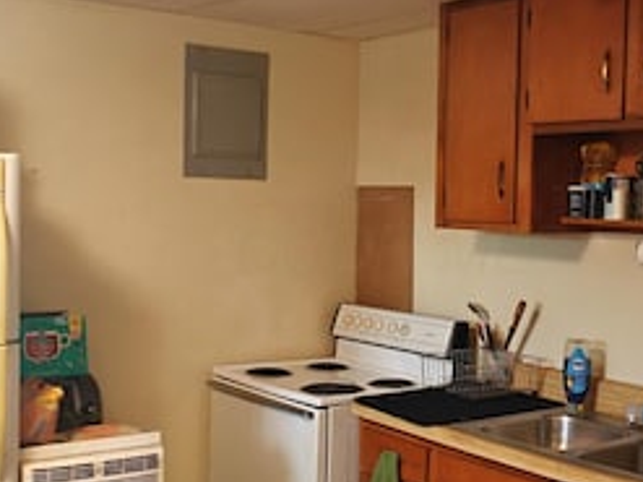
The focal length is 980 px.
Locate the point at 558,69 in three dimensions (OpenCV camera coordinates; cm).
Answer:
(71, -52, 289)

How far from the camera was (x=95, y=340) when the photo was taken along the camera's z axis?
3.52m

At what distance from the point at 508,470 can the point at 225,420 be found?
1.37 meters

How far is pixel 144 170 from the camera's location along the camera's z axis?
3616mm

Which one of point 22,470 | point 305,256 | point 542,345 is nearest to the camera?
point 22,470

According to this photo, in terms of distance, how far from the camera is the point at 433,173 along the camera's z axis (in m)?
3.74

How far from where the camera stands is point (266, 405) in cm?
342

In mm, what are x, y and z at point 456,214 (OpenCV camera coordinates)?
(462, -88, 3285)

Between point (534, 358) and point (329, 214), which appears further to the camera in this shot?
point (329, 214)

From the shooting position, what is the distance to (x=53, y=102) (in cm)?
342

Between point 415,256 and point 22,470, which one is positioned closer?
point 22,470

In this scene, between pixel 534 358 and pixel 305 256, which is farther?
pixel 305 256

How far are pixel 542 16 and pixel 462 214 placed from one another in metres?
0.71

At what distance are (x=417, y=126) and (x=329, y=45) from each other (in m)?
0.54

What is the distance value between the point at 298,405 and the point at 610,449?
1.05 m

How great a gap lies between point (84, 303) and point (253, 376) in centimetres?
65

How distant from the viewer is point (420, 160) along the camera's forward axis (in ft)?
12.5

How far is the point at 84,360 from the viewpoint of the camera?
3376 millimetres

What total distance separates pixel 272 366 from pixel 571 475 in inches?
65.4

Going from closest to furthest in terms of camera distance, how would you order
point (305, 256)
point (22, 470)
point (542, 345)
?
point (22, 470), point (542, 345), point (305, 256)

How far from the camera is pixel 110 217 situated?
3.55 metres

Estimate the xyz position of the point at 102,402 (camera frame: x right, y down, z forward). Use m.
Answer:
(-0.77, 0.57, 3.53)

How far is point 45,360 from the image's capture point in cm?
330
